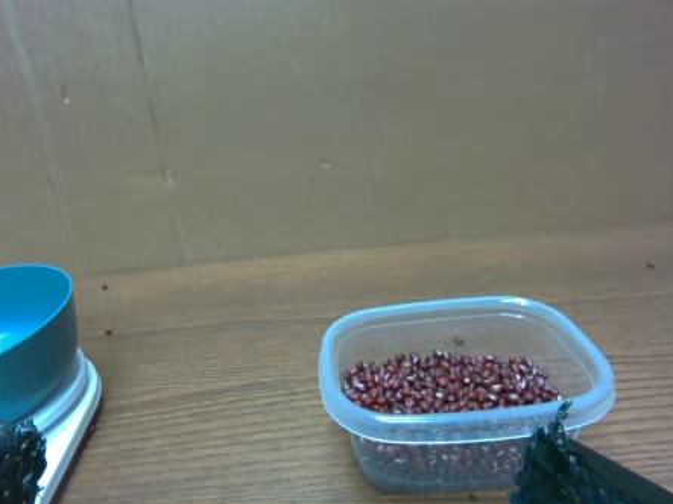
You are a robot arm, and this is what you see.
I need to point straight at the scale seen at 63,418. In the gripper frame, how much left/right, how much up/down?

left: 16.3 centimetres / down: 17.3 centimetres

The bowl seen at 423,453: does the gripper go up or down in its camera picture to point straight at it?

down

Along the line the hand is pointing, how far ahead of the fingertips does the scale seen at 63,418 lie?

20.6 centimetres

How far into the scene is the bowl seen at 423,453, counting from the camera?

26.5 centimetres

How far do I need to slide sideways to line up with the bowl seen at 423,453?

right: 7.3 centimetres

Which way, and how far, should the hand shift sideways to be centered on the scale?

left: 16.3 centimetres

